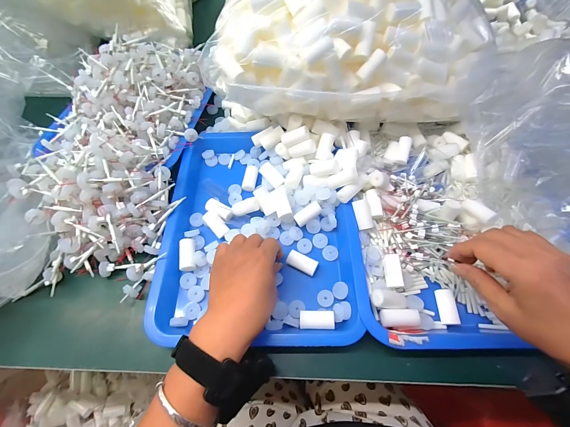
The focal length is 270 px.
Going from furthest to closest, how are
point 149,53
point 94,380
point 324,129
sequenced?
point 94,380 → point 149,53 → point 324,129

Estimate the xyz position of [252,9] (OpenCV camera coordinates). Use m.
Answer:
(-0.040, -0.251, 0.329)

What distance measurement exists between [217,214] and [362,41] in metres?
0.298

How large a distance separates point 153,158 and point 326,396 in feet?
1.599

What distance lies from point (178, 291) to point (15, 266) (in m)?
0.205

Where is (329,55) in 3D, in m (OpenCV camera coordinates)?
(0.056, -0.198, 0.336)

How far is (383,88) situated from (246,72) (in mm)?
187

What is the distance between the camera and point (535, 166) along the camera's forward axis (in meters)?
0.361

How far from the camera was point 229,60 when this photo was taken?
1.078 feet

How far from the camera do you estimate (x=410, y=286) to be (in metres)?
0.346

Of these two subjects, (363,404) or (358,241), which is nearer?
(358,241)

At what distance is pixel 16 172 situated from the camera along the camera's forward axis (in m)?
0.394

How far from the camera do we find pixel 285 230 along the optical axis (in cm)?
39.2

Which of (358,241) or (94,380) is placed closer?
(358,241)

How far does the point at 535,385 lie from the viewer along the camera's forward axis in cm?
22.9

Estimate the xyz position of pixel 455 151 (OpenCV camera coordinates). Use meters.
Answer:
(0.267, -0.097, 0.419)

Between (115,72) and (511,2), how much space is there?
808 mm

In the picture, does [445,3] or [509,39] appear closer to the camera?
[445,3]

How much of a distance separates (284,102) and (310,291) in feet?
0.852

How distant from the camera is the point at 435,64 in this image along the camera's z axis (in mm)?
359

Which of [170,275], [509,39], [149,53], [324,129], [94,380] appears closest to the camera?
[170,275]

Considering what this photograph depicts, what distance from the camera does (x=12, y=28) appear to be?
1.705 feet

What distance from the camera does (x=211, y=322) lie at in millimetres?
253
